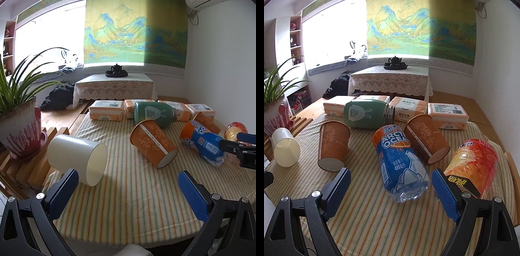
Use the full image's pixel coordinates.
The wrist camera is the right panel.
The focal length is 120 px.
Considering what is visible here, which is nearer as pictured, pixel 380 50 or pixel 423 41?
pixel 423 41

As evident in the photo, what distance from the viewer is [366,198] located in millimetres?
171

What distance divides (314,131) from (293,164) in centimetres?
13.2

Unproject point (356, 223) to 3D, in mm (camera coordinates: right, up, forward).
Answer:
(-54, -141, 134)

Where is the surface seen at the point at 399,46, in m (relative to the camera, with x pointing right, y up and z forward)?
(0.104, 1.075, 1.346)

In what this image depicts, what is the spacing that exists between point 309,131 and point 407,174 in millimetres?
342

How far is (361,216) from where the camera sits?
0.144 m

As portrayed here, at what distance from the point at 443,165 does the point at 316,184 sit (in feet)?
0.836

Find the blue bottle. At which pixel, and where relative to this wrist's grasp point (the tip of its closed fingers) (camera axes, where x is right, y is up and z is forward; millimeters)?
(400, 165), offset (10, -3, 24)

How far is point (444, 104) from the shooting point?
342 mm

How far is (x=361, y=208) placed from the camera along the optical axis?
0.156 metres

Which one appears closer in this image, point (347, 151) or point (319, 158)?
point (319, 158)

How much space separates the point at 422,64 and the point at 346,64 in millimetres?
1140

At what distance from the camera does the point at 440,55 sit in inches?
49.70

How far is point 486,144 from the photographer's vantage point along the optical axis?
14.2 cm

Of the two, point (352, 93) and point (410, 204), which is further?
point (352, 93)

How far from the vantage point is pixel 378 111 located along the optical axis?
27.9 cm

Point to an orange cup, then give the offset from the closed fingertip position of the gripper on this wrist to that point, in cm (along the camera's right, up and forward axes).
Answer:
[333, 145], offset (-10.3, 1.5, 6.9)

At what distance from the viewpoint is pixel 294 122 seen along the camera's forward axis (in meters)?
0.400
